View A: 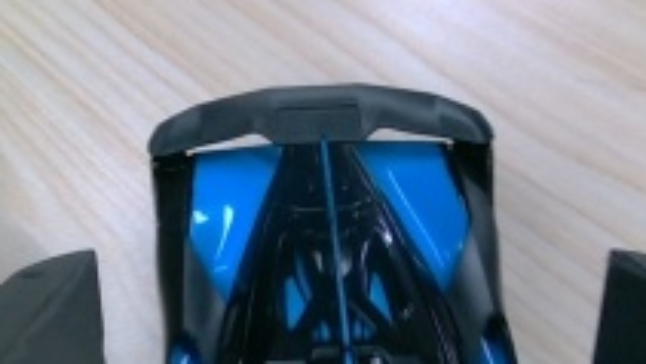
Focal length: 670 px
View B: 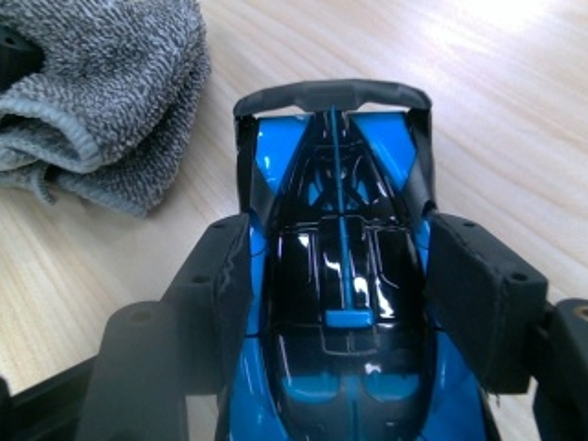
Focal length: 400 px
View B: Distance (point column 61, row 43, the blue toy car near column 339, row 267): 5.1 inches.
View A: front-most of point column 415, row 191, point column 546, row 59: Point column 415, row 191.
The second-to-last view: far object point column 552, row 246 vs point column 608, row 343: Point column 552, row 246.
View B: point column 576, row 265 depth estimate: 5.3 inches.
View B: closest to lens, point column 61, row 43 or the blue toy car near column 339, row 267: The blue toy car near column 339, row 267.
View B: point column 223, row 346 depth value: 2.7 inches.
